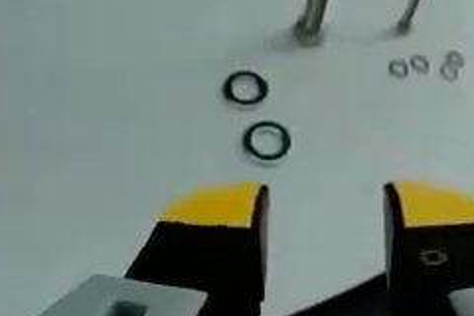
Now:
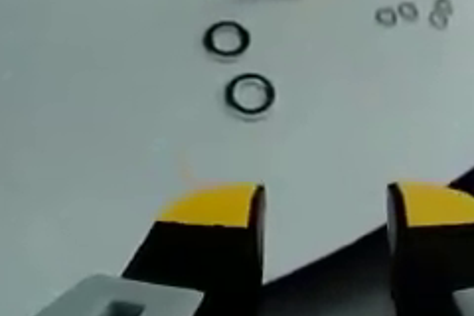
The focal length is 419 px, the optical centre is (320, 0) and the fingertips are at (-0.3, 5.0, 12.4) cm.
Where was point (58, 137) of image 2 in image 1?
[76, 173]
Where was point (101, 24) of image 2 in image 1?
[122, 69]
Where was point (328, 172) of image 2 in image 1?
[339, 216]
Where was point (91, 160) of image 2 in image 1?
[109, 197]
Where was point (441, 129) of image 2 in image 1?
[451, 173]
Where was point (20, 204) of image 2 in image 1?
[34, 232]
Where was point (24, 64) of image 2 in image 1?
[43, 101]
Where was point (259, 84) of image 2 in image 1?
[275, 131]
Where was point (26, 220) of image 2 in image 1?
[39, 247]
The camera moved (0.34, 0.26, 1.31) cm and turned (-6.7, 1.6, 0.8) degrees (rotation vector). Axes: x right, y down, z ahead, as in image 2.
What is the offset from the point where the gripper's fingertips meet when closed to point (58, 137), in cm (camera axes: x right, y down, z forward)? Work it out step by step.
Same point in image 1: (76, 173)
Lens distortion: too large to triangulate
Depth ≈ 23.0 cm
Right of the camera ≈ -17.6 cm
Down from the camera ≈ 9.2 cm
From the fingertips = (right, down, depth) − fingertips = (-17.6, 9.2, 23.0) − (-0.3, 5.0, 12.4) = (-17.3, 4.2, 10.6) cm
Would the fingertips close on that exact spot? no
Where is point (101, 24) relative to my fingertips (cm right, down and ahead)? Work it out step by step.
Same point in image 1: (122, 69)
Lens distortion: too large to triangulate
Depth ≈ 29.8 cm
Right of the camera ≈ -17.2 cm
Down from the camera ≈ 1.9 cm
From the fingertips = (right, down, depth) − fingertips = (-17.2, 1.9, 29.8) − (-0.3, 5.0, 12.4) = (-16.9, -3.1, 17.4) cm
Would the fingertips close on that exact spot? no
